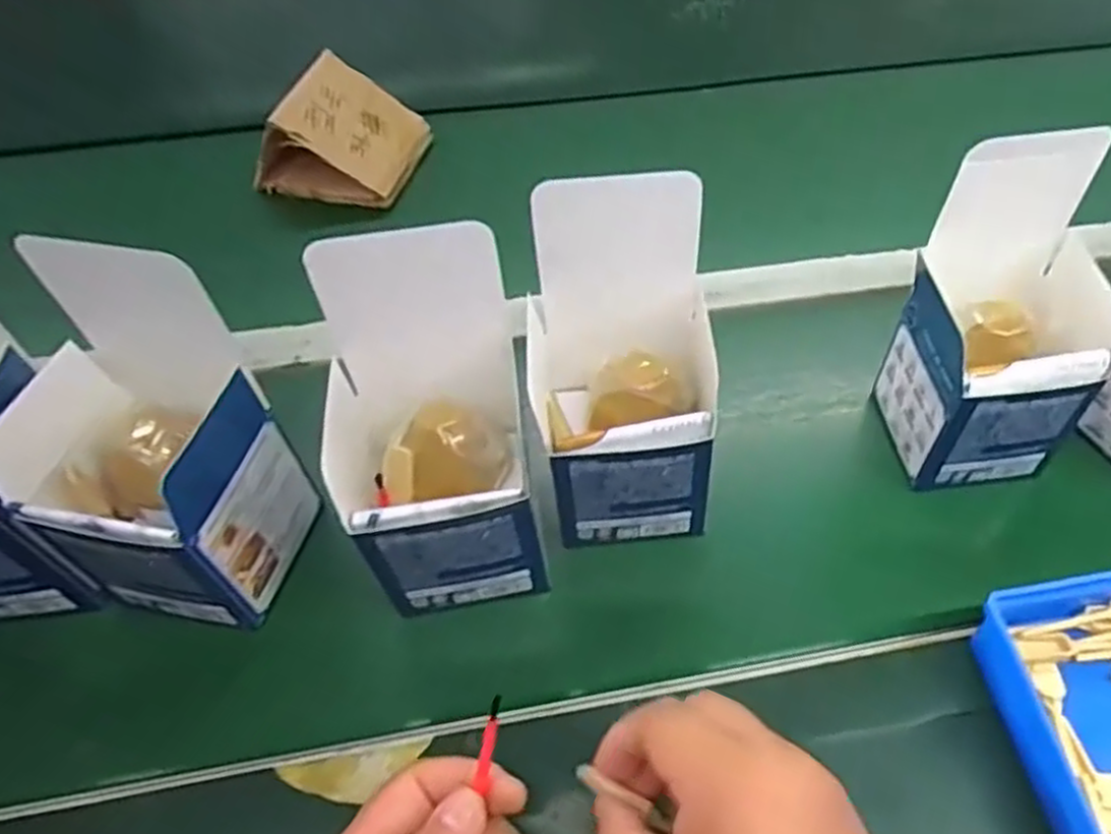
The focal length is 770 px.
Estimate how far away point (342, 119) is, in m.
0.586
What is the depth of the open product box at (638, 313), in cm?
39.8
